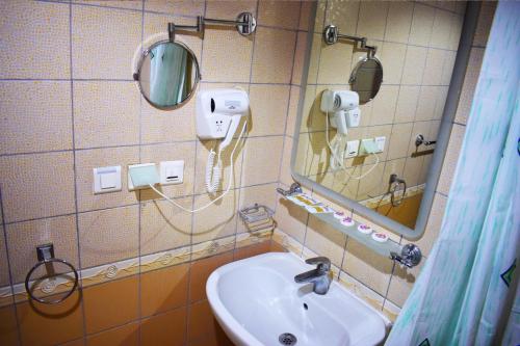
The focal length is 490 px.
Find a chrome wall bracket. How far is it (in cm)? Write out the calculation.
Pixel: (239, 23)
Edge pixels: (167, 29), (256, 22)
Size in pixels = √((256 - 167)² + (29 - 22)²) = 89 px
Physical size ≈ 26.6 cm
Depth = focal length · physical size / size in pixels = 490 · 26.6 / 89 = 146.4 cm
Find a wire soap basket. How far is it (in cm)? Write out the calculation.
Pixel: (258, 217)
Edge pixels: (238, 213), (276, 223)
Size in pixels = √((276 - 238)² + (223 - 213)²) = 39 px
Physical size ≈ 14.0 cm
Depth = focal length · physical size / size in pixels = 490 · 14.0 / 39 = 175.9 cm
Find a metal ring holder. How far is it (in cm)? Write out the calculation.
Pixel: (48, 263)
Edge pixels: (46, 244), (52, 303)
Size in pixels = √((52 - 46)² + (303 - 244)²) = 59 px
Physical size ≈ 16.7 cm
Depth = focal length · physical size / size in pixels = 490 · 16.7 / 59 = 138.7 cm
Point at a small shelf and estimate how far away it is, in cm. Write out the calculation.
Pixel: (358, 234)
Edge pixels: (285, 198), (399, 253)
Size in pixels = √((399 - 285)² + (253 - 198)²) = 127 px
Physical size ≈ 36.1 cm
Depth = focal length · physical size / size in pixels = 490 · 36.1 / 127 = 139.3 cm
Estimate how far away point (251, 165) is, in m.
1.669
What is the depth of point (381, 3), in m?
1.413
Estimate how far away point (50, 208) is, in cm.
133.9
